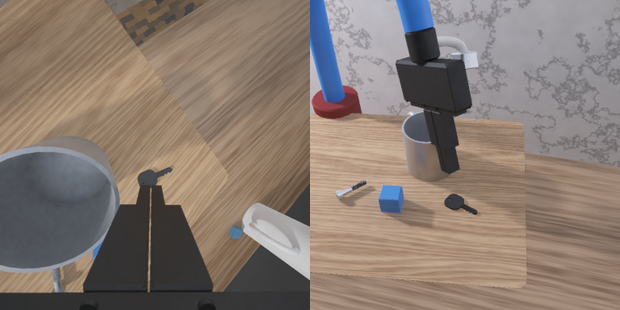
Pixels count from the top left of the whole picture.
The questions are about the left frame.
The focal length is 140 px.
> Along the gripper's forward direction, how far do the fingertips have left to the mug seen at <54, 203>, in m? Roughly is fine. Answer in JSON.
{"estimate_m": 0.01}
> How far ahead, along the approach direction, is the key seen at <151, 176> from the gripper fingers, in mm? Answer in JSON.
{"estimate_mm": 55}
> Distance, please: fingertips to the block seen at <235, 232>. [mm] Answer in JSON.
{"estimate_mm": 270}
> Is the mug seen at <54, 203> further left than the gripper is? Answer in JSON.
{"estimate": true}
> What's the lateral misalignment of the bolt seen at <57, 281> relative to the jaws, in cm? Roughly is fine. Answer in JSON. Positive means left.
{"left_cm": 11}
